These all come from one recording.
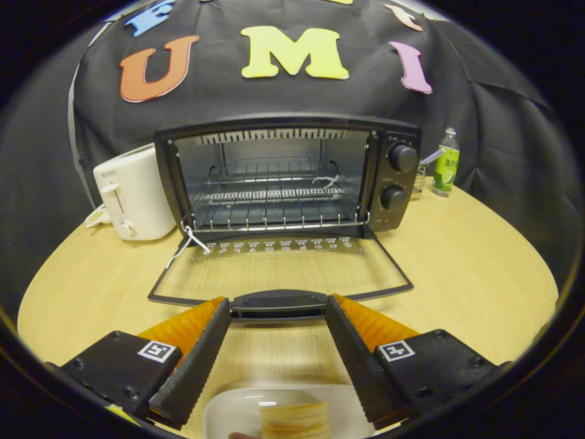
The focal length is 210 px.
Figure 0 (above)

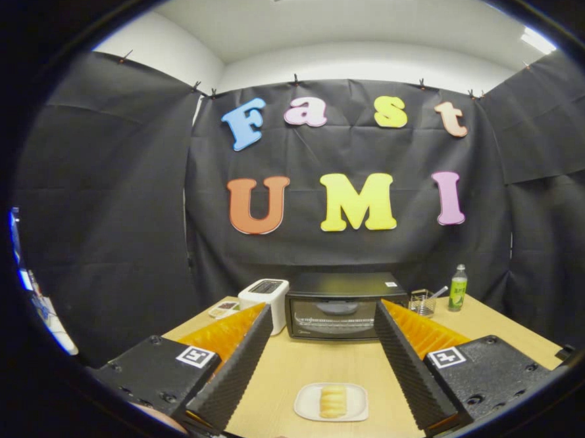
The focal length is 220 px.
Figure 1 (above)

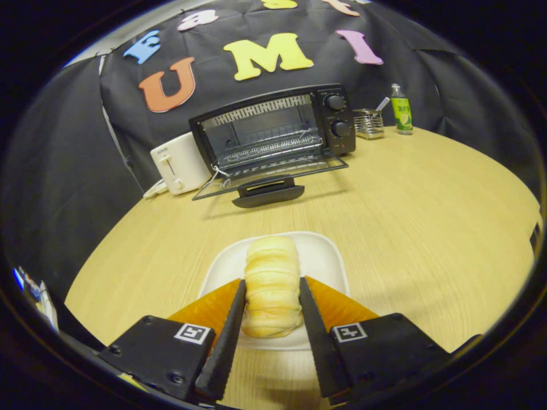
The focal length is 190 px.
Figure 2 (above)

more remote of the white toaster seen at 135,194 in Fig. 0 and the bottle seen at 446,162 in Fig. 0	The bottle.
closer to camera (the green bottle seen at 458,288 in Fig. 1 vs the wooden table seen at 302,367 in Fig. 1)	The wooden table.
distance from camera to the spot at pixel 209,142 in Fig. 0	19.4 cm.
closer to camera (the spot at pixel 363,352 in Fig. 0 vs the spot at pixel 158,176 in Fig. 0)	The spot at pixel 363,352 in Fig. 0.
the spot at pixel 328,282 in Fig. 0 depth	22.0 cm.
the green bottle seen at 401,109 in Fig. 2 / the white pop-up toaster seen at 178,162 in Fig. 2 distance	65.3 cm.
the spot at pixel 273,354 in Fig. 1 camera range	46.0 cm.
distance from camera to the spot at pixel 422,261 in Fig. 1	81.7 cm.
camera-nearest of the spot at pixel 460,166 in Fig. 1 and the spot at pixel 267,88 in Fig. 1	The spot at pixel 460,166 in Fig. 1.
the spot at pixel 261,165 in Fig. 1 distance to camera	105.4 cm.
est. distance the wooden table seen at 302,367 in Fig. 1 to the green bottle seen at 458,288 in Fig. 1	57.6 cm.
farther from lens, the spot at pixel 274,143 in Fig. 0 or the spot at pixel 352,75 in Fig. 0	The spot at pixel 352,75 in Fig. 0.
